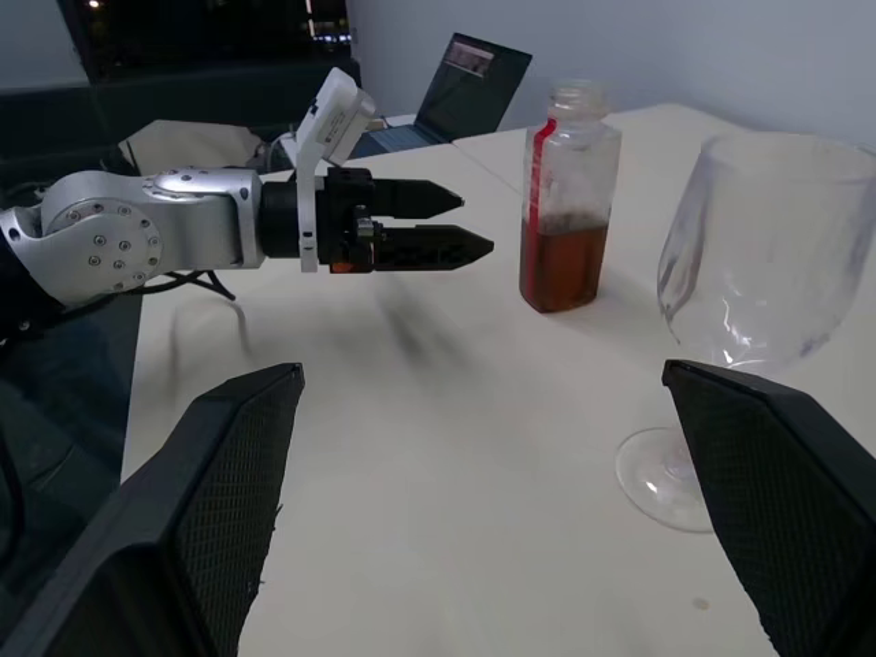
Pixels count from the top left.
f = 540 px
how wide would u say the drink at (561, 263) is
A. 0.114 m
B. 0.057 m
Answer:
B. 0.057 m
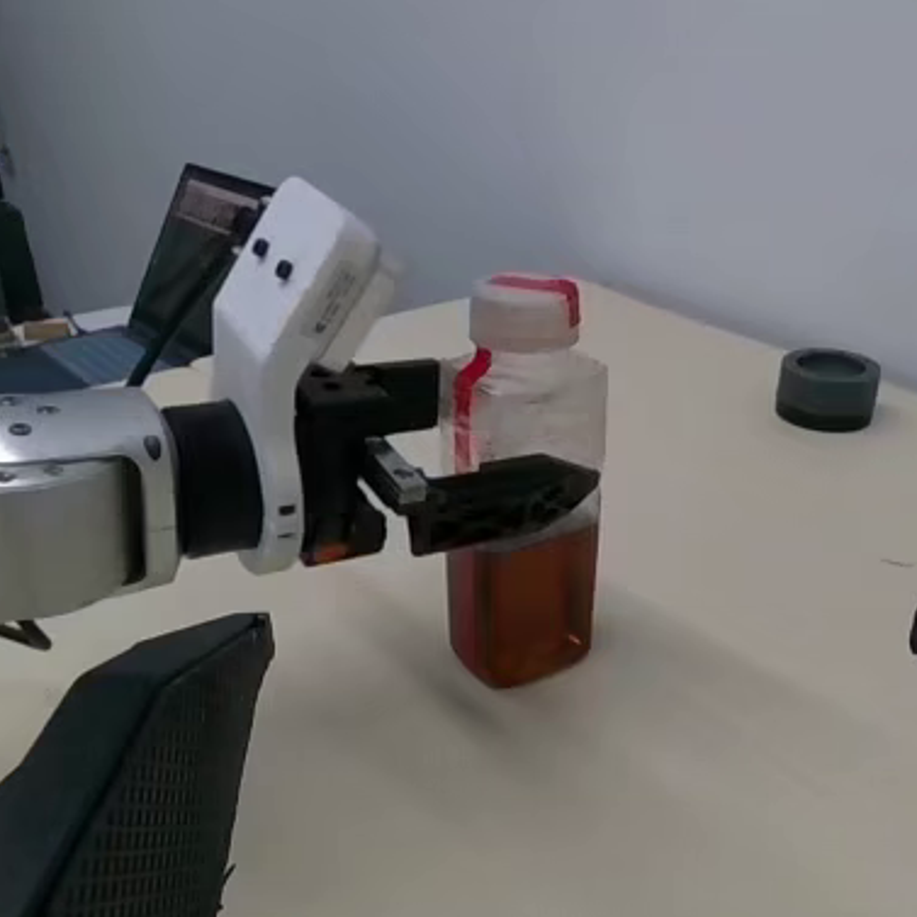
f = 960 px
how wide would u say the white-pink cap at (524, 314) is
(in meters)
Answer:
0.025 m
